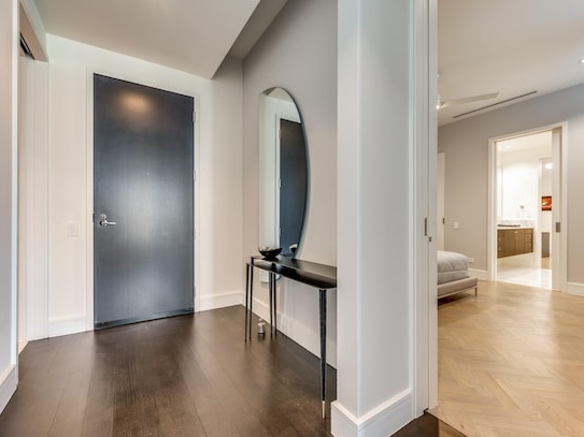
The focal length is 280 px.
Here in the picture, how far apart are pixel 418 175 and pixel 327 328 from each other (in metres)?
1.22

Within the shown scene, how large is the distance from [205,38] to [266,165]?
122 cm

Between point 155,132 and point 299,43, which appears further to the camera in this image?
point 155,132

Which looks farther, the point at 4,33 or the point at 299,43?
the point at 299,43

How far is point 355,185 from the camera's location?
1252 millimetres

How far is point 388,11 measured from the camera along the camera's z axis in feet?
4.46

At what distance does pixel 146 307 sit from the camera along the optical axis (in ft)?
9.43

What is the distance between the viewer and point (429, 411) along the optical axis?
1483 millimetres

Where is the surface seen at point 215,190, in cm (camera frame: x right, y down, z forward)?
(-89, -32, 328)

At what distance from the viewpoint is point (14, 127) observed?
70.0 inches

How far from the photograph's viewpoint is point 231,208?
3364 millimetres

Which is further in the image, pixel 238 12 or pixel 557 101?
pixel 557 101

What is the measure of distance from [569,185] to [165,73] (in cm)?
541

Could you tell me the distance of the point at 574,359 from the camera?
2.06 m

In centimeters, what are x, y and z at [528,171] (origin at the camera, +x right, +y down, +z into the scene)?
(619, -124, 723)

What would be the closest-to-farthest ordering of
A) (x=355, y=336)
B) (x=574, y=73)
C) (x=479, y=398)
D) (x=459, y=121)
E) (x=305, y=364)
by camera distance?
(x=355, y=336), (x=479, y=398), (x=305, y=364), (x=574, y=73), (x=459, y=121)

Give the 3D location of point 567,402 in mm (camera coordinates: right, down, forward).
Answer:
(1581, 1055, 1569)

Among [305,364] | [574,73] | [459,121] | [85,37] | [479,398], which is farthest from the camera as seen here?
[459,121]

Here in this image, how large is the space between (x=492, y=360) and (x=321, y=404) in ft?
4.67

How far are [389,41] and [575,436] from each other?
2109mm

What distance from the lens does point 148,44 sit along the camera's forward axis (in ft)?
8.58

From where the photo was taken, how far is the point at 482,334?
2517mm

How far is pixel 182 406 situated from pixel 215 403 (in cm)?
18
